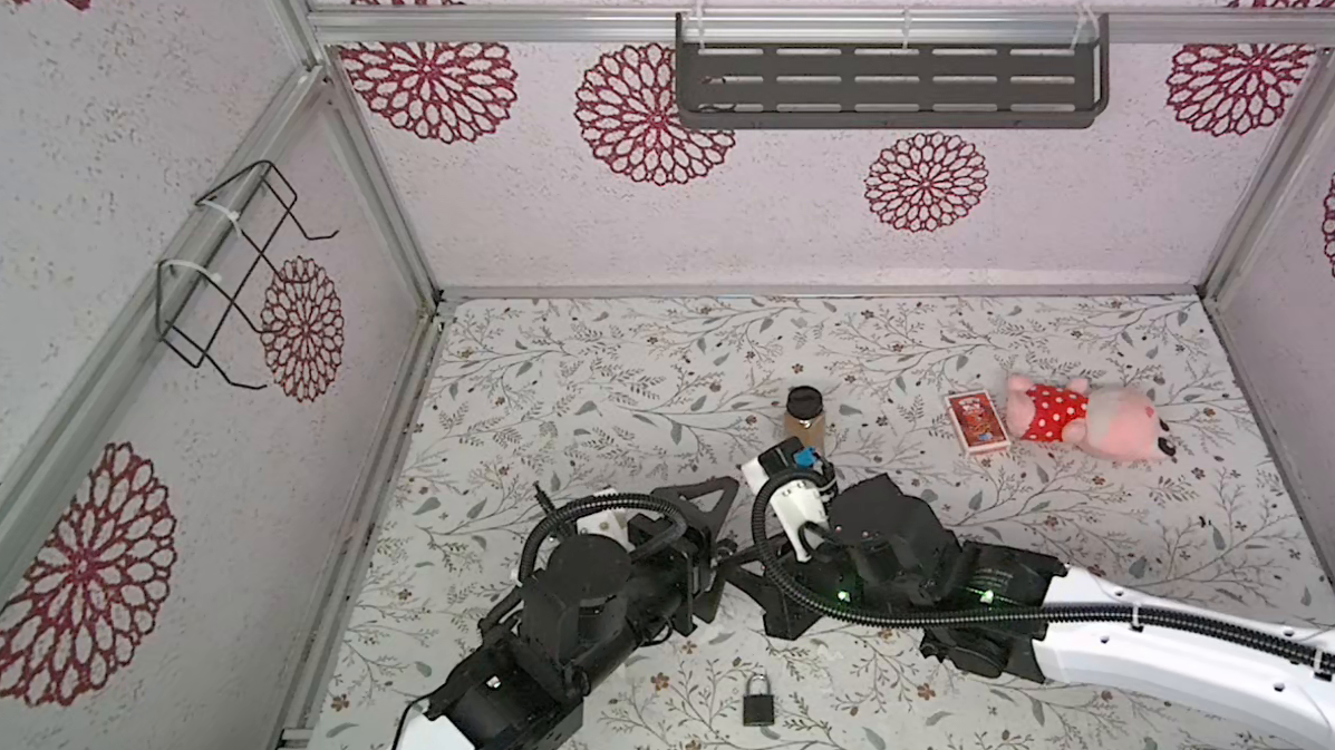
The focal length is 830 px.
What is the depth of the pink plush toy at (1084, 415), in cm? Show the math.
Opposite edges: (1006, 401), (1161, 429)
Real size ≈ 18.7 cm
Apparent size = √((1161 − 1006)² + (429 − 401)²) = 158 px
Depth = focal length × real size ÷ apparent size = 830 × 18.7 ÷ 158 = 98.2 cm
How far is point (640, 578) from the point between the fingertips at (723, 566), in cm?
9.8
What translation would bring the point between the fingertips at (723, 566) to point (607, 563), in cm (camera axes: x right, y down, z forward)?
-6.8, -3.9, -15.6
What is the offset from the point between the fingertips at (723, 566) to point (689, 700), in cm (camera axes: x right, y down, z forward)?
-4.4, 16.9, 13.0
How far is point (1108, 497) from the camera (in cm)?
101.5
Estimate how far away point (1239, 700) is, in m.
0.47
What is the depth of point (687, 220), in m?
1.19
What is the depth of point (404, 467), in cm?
105.3
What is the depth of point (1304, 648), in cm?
45.6
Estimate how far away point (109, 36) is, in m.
0.69
